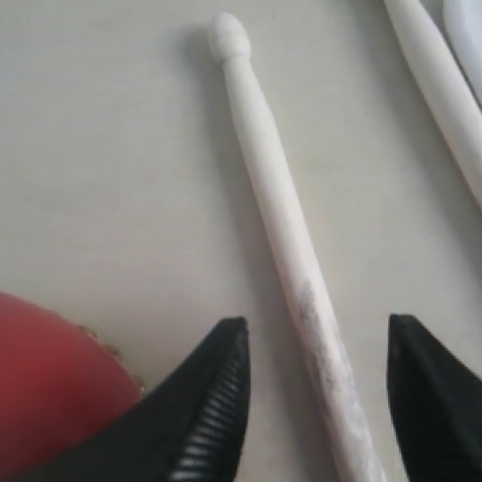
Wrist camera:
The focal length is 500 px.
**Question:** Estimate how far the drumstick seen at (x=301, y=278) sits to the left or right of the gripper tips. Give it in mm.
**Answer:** 5 mm left

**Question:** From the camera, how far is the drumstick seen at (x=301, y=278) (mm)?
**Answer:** about 158 mm

